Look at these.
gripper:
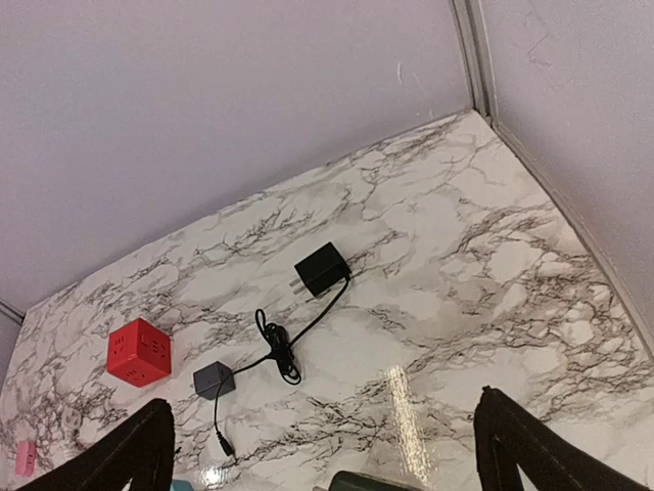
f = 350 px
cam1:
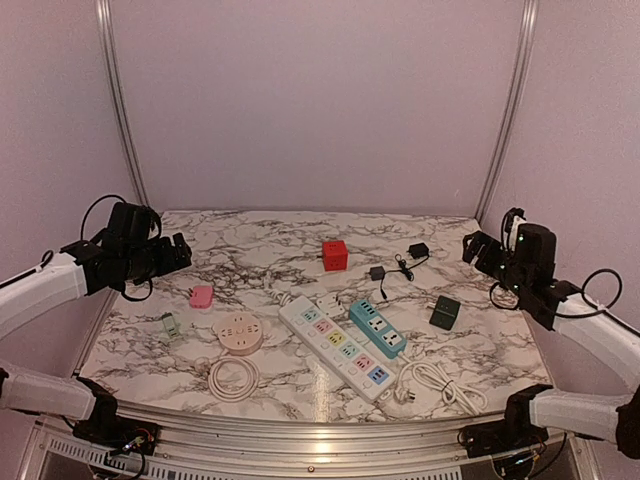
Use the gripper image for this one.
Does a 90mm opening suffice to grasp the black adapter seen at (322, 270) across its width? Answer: yes
